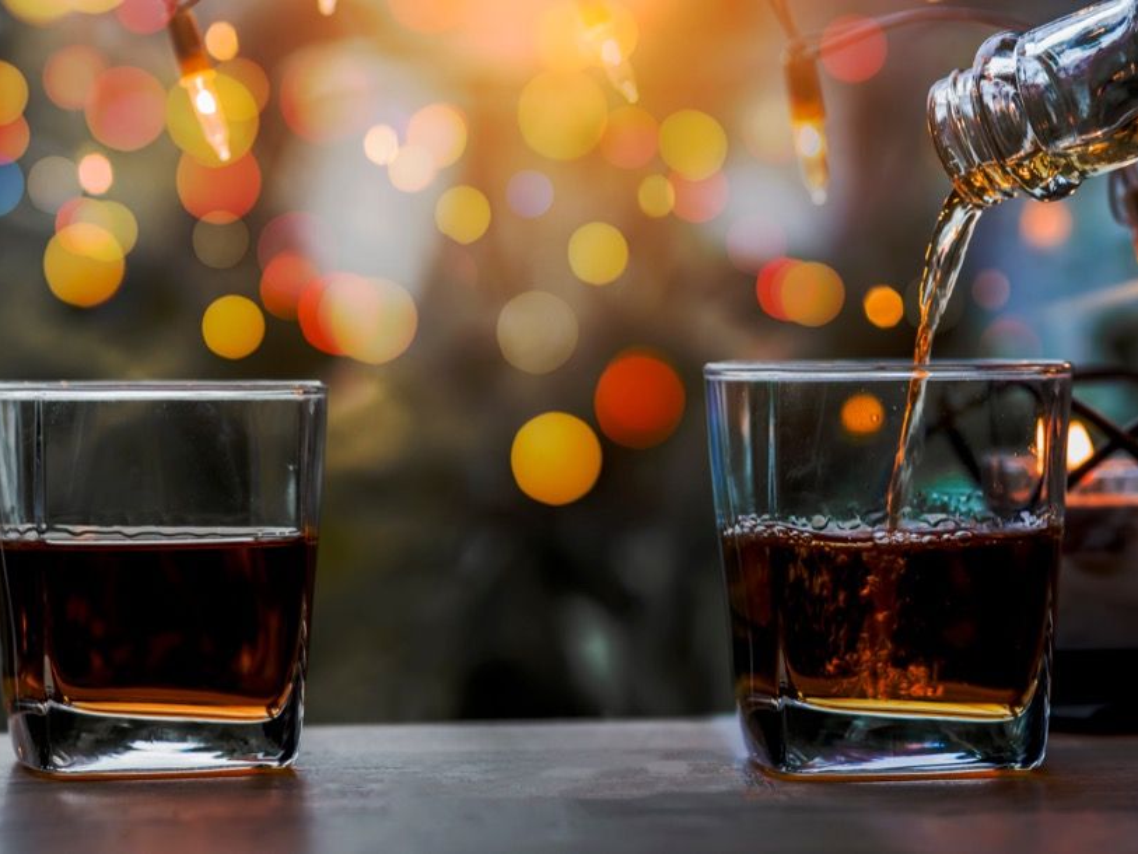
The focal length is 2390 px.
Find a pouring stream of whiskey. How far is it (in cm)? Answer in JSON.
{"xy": [925, 332], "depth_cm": 55.6}
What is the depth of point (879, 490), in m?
0.535
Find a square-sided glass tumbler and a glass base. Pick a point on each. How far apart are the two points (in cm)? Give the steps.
Square-sided glass tumbler: at (890, 567), depth ≈ 52.9 cm
Glass base: at (895, 744), depth ≈ 53.0 cm
Difference in the image plane ≈ 3.9 cm
Depth difference = 53.0 − 52.9 = 0.1 cm
Distance = √(difference in the image plane² + depth difference²) = √(3.9² + 0.1²) = 3.9 cm
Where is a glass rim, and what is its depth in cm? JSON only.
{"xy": [888, 368], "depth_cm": 53.2}
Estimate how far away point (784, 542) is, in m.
0.533
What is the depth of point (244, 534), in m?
0.538
